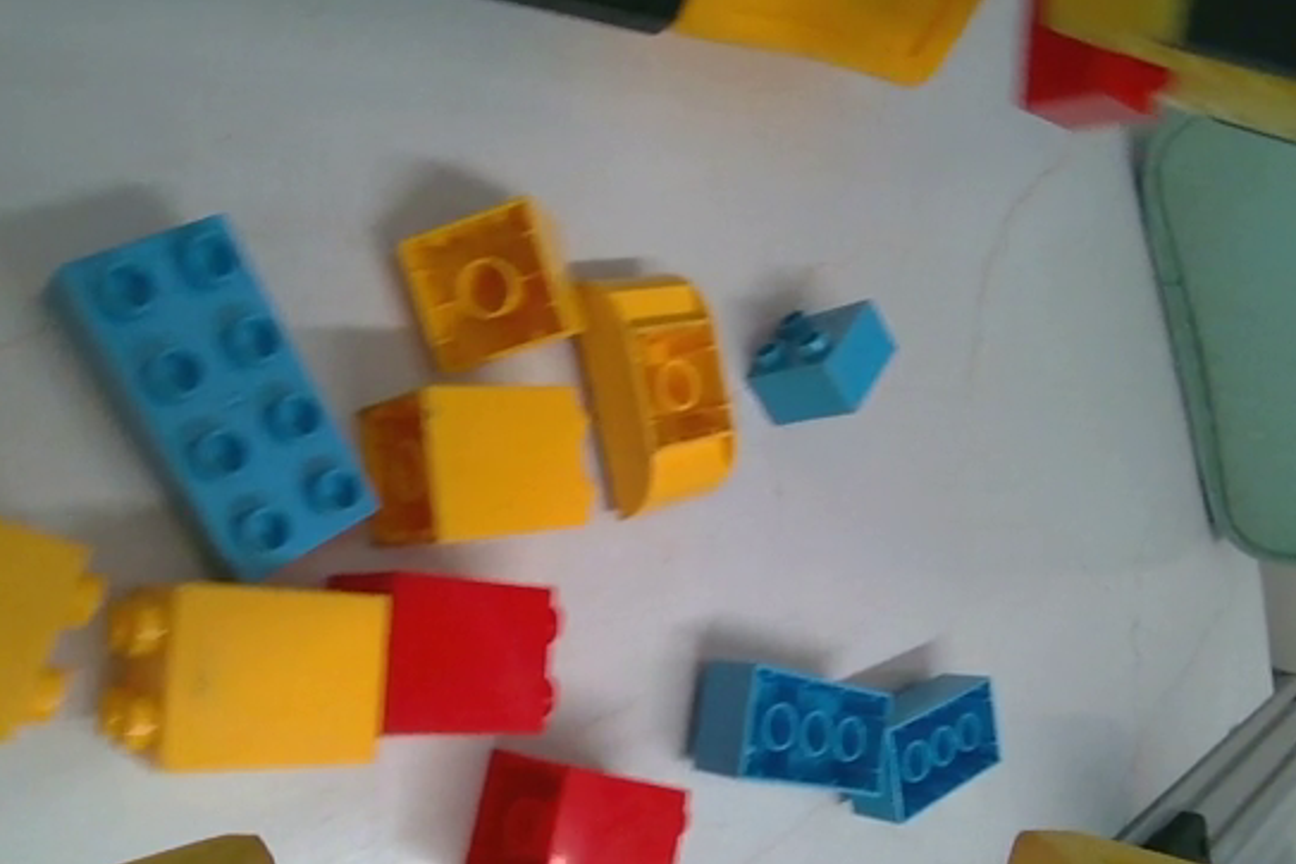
width of the blue brick seen at [180, 332] more than 0.066 meters?
Answer:
no
On the image's horizontal axis, does the big red block seen at [571, 843] fall left or right of the blue brick seen at [180, 332]?
Answer:
right
Assuming the big red block seen at [571, 843] stays put, should the blue brick seen at [180, 332] be carried down or up in the picture to reach it?
Answer:
down
